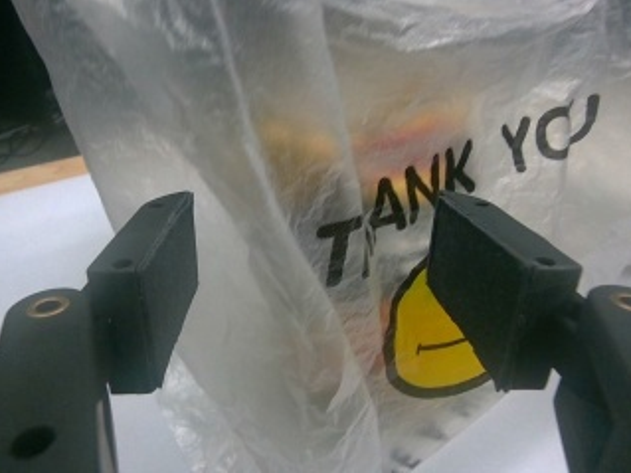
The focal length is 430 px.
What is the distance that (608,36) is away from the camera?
22.7 cm

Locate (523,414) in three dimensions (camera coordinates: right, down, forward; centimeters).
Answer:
(13.5, 11.6, 28.9)

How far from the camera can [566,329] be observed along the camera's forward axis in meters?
0.08

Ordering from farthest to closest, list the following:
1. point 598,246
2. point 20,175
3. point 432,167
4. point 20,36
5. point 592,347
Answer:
1. point 20,36
2. point 20,175
3. point 598,246
4. point 432,167
5. point 592,347

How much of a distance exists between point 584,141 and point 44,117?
5.799ft

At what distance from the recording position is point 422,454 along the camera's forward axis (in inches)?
10.00

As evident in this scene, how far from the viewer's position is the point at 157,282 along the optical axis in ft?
0.25

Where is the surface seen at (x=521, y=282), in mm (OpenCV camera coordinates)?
(36, 8, 78)

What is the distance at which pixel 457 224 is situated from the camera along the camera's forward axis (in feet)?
0.32

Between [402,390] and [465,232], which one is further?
[402,390]

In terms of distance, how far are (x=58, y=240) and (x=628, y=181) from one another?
1.342ft

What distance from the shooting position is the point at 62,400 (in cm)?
5.1

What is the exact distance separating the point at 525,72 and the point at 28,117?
172.8cm

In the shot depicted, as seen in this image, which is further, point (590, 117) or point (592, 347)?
point (590, 117)

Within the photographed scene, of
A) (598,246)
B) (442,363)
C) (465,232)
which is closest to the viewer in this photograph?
(465,232)

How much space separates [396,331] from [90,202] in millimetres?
317

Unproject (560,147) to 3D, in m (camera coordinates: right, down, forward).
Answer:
(0.132, -0.048, 0.239)

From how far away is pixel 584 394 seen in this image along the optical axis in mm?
71

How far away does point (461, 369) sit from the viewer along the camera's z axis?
24.0 centimetres

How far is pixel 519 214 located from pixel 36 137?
1.83m

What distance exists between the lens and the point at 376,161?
0.18 m

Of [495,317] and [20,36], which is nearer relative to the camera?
[495,317]
